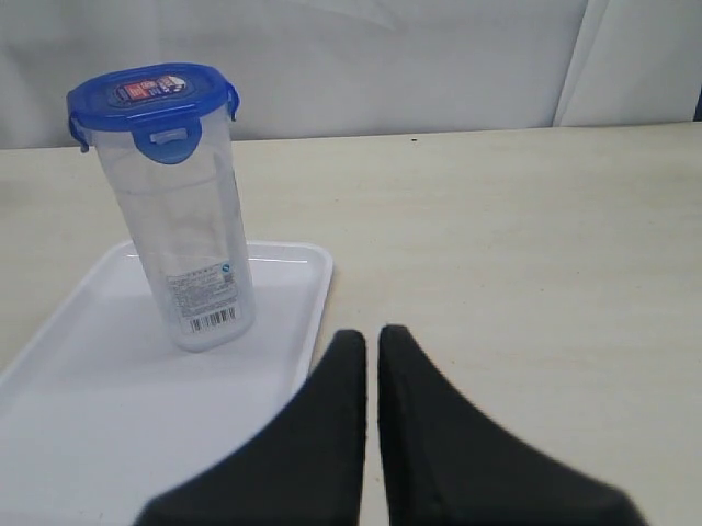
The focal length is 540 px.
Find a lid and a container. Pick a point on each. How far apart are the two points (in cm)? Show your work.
Lid: pixel (150, 99), depth ≈ 29.0 cm
Container: pixel (187, 242), depth ≈ 33.0 cm
Difference in the image plane ≈ 7.7 cm
Depth difference = 33.0 - 29.0 = 4.0 cm
Total distance = √(difference in the image plane² + depth difference²) = √(7.7² + 4.0²) = 8.7 cm
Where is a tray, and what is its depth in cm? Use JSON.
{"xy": [98, 395], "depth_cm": 35.4}
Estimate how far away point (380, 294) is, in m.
0.43
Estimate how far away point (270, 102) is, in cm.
69.0
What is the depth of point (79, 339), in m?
0.40
